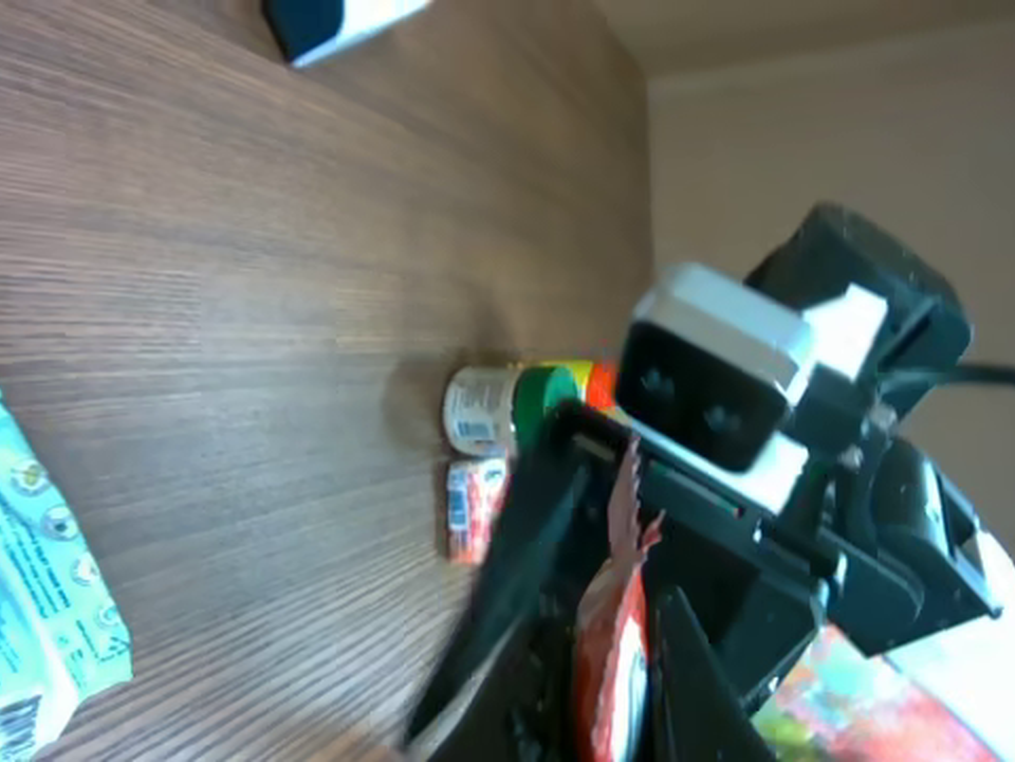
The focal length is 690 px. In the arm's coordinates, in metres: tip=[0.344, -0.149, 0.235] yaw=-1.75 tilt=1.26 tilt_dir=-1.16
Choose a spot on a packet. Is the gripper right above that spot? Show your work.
Packet: pixel (30, 648)
Going straight down, the gripper lands: left of the image
Gap right in the image ≈ 0.053 m
Gap up in the image ≈ -0.041 m
Image right, in the arm's axes = (cos(yaw), sin(yaw)) = (cos(-1.75), sin(-1.75)) = (-0.178, -0.984)
Image up, in the arm's axes = (-sin(yaw), cos(yaw)) = (0.984, -0.178)
Move = gap right * image right + gap up * image up = 0.053 * (-0.178, -0.984) + (-0.041) * (0.984, -0.178) = (-0.050, -0.045) m
Target = tip + move = (0.344, -0.149) + (-0.050, -0.045) = (0.294, -0.194) m
Length of the move = sqrt((-0.050)^2 + (-0.045)^2) = 0.067 m
Lined up (within 0.02 m)? 0.067 >= 0.02, so no
